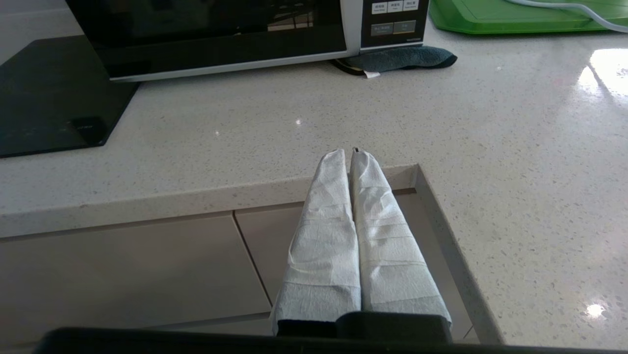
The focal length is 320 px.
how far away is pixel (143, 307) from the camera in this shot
Maybe 501 millimetres.
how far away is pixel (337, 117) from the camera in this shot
Maybe 417 millimetres.
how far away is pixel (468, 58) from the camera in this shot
Maybe 505 millimetres.
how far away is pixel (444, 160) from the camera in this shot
Maybe 346 millimetres.
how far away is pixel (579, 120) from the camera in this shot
Maybe 382 millimetres.
